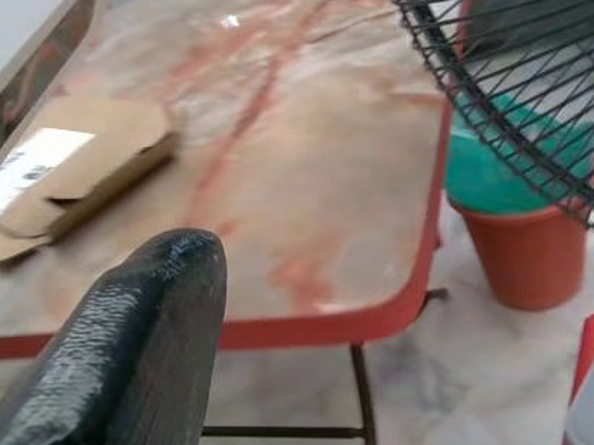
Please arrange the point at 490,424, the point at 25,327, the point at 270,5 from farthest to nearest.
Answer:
1. the point at 490,424
2. the point at 270,5
3. the point at 25,327

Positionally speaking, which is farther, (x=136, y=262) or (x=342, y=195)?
(x=342, y=195)

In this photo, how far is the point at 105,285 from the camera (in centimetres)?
7.3

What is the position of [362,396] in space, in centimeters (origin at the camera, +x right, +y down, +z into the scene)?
(9.4, 25.4, 82.6)

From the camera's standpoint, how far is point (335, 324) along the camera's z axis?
8.51 inches

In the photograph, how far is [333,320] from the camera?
8.48 inches

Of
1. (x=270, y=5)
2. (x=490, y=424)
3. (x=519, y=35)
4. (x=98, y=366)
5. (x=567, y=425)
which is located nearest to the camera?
(x=98, y=366)

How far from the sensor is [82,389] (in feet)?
0.190

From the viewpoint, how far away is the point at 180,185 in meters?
0.346

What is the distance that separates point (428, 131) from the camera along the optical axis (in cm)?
29.1

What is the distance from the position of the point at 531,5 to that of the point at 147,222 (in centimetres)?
21.5

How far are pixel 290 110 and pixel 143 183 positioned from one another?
0.101m

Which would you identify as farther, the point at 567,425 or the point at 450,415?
the point at 450,415

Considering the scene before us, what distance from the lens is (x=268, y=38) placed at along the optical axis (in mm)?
523

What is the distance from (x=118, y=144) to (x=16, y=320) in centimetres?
14.8

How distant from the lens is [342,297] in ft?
0.711

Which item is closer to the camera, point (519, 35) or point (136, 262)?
point (136, 262)

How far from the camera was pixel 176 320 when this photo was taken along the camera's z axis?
7.4 centimetres

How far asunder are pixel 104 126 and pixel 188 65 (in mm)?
132

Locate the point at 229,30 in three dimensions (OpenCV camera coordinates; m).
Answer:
(-0.065, -0.188, 0.598)

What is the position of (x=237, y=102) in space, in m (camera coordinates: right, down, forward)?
(-0.041, -0.083, 0.421)

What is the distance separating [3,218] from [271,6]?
0.359m

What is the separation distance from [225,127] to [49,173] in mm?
123
